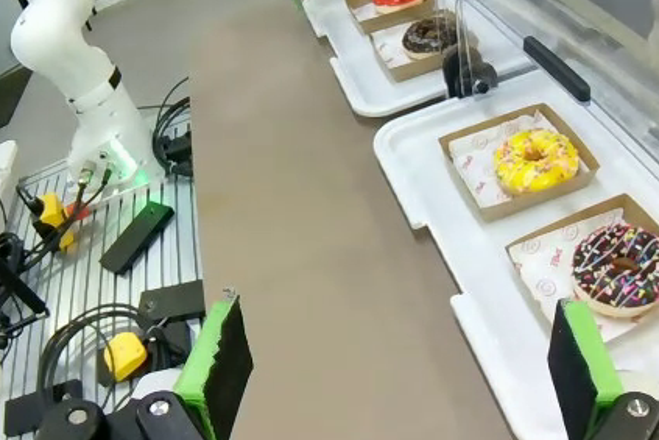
Not the length, the width: how wide is the yellow donut at column 539, row 159? (in mm) Tell me briefly.
I'd put it at 91 mm.
Could you work out the distance between the yellow donut at column 539, row 159 and the sprinkled donut at column 623, row 262? (in mm) Tell me briefly.
165 mm or so.
